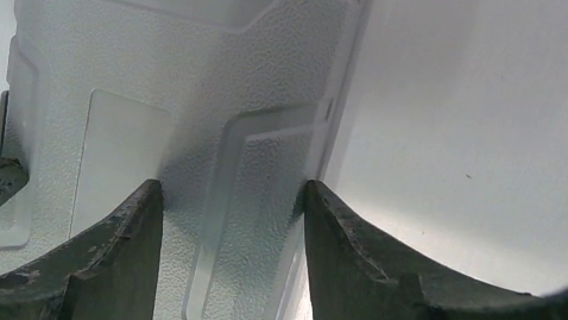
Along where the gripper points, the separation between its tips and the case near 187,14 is 3 centimeters.
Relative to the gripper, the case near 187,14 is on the left.
